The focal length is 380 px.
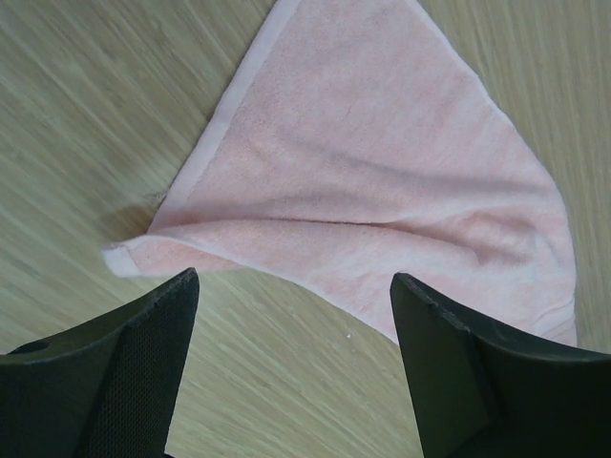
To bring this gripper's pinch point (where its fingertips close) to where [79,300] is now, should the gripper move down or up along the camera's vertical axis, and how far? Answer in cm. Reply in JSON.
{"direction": "down", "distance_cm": 3.3}

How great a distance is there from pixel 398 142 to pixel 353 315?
7.35 inches

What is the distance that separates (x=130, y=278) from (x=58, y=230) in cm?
6.1

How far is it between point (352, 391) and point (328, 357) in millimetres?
75

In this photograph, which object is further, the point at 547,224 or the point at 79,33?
the point at 547,224

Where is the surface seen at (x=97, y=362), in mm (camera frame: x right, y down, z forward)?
(-41, 26, 72)

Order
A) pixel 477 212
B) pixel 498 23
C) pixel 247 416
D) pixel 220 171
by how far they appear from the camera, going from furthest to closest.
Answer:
pixel 477 212 → pixel 247 416 → pixel 498 23 → pixel 220 171

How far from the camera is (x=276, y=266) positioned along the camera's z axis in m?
0.323

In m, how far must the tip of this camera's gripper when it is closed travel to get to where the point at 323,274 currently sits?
0.215

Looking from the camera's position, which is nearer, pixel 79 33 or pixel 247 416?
pixel 79 33

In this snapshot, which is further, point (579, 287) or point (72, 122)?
point (579, 287)

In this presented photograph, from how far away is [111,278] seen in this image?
0.283 meters

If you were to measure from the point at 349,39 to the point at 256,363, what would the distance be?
1.005ft

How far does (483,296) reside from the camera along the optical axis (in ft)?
1.593

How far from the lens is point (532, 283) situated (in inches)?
20.62

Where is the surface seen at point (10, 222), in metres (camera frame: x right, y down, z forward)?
(-0.193, -0.005, 0.241)

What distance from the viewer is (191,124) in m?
0.267

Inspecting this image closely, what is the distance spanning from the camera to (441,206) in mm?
392

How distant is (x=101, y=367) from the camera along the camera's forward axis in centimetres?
7.4

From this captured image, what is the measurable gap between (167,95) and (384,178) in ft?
0.663

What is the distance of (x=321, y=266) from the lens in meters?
0.353

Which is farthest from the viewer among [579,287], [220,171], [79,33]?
[579,287]

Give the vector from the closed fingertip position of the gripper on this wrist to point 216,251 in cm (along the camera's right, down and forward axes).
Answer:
(-6.6, -0.3, 13.8)

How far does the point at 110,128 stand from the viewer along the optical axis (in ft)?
0.809

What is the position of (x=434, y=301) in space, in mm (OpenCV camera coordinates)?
(37, 20, 106)

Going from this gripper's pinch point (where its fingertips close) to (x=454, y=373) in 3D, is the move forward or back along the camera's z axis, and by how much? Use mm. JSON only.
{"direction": "back", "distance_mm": 60}

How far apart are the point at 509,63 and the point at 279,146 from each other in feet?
0.842
